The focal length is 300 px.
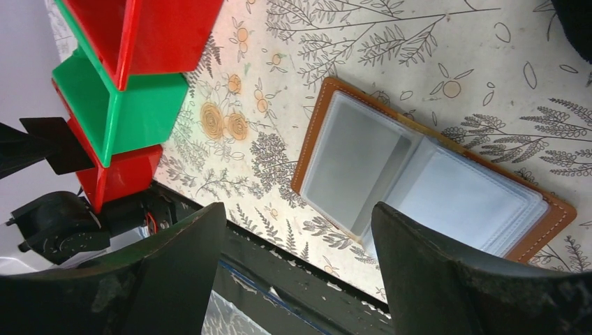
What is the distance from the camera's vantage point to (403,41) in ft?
0.575

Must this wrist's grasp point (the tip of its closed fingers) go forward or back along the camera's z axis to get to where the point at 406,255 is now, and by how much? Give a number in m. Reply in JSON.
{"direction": "back", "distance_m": 0.050}

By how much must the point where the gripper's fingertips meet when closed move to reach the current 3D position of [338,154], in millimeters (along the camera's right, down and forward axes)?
(29, -30, 66)

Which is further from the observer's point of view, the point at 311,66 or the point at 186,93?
the point at 186,93

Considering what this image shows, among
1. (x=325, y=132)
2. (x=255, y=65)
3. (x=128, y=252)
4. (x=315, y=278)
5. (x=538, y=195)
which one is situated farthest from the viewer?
(x=315, y=278)

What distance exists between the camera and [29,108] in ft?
1.883

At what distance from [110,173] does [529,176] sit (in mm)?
416

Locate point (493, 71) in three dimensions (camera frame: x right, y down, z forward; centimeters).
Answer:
(9.9, -5.1, 15.2)

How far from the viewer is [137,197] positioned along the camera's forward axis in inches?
18.20

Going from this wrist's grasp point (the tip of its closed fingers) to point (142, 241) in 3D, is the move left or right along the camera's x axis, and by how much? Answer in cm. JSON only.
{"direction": "left", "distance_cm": 4.6}

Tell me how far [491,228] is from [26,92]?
0.758 meters

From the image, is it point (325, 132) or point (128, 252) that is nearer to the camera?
point (128, 252)

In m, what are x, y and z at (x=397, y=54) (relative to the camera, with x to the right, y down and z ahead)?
(0.059, -0.070, 0.180)

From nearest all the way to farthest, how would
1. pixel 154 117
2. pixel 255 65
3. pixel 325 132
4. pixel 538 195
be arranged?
pixel 538 195 → pixel 325 132 → pixel 255 65 → pixel 154 117

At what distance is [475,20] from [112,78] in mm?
271

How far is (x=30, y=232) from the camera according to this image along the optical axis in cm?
37.2

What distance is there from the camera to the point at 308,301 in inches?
11.79

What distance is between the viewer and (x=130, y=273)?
6.8 cm

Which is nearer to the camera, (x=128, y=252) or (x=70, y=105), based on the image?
(x=128, y=252)

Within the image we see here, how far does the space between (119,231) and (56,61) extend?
0.389 meters

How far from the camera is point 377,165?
19.7 centimetres

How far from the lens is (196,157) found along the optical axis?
0.357 metres

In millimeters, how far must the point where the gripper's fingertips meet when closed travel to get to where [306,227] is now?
127

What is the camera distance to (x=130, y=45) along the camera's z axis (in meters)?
0.225

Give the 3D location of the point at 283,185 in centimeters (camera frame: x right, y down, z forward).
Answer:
(-1.4, 1.3, 27.6)

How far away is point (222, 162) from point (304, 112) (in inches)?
5.13

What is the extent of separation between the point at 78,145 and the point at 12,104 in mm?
287
